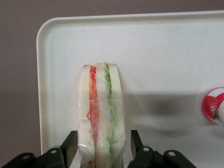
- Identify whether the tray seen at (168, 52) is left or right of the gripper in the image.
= right
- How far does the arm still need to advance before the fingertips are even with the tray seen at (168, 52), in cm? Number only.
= 3.2
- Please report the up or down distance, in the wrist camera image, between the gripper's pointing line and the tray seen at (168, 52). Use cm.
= 9.3 up
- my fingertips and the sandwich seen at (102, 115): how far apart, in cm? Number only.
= 3.8
